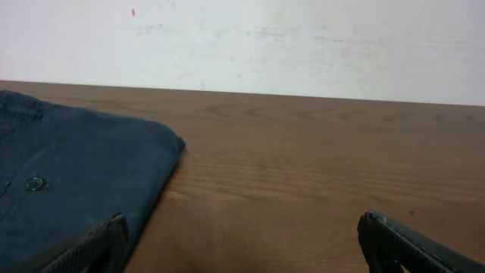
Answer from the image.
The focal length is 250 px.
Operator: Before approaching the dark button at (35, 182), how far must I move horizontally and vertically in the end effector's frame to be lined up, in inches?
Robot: left by 8.5in and down by 3.2in
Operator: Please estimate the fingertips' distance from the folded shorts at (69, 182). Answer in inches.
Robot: 9.7in
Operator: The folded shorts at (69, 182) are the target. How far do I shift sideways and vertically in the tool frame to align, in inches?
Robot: left by 7.3in and down by 3.3in
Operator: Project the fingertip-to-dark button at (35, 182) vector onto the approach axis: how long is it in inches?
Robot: 5.3in
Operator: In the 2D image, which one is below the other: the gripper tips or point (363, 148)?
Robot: the gripper tips
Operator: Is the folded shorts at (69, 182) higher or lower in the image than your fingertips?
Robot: higher
